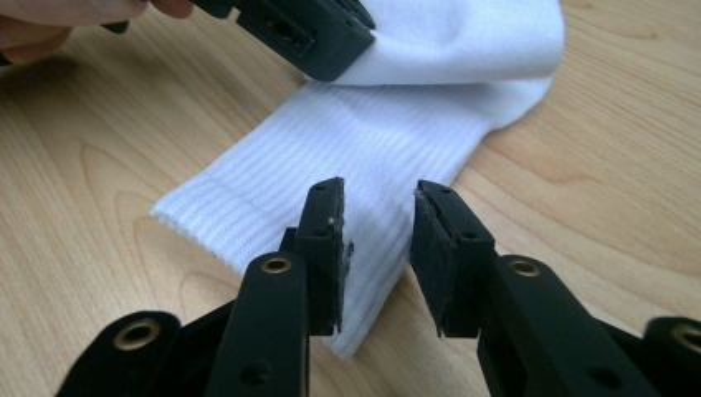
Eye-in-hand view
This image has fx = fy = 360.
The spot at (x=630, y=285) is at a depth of 11.4 cm.
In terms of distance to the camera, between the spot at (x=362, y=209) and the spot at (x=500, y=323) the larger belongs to the spot at (x=362, y=209).
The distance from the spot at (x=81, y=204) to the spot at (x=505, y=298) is 14.5 cm.
